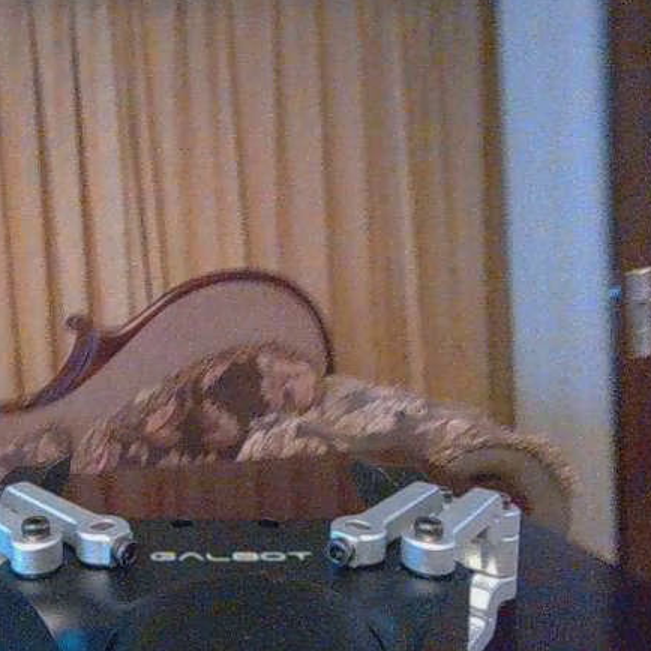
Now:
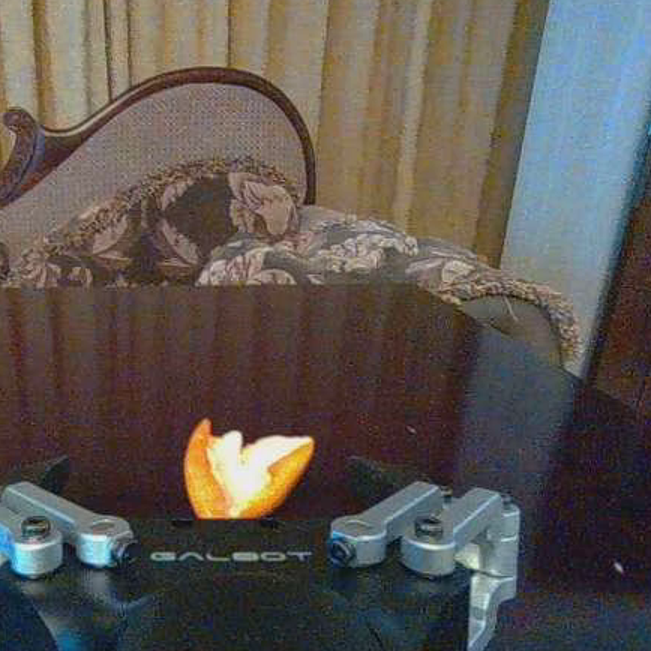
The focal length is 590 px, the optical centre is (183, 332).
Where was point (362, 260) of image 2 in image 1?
[379, 423]
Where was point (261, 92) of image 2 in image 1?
[279, 285]
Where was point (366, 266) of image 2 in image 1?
[383, 428]
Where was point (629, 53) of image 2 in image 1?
[578, 235]
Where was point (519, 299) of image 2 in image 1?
[511, 448]
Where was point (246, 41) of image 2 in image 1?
[261, 243]
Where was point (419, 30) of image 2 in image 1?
[405, 223]
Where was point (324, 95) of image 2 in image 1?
[333, 280]
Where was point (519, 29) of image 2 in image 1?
[491, 215]
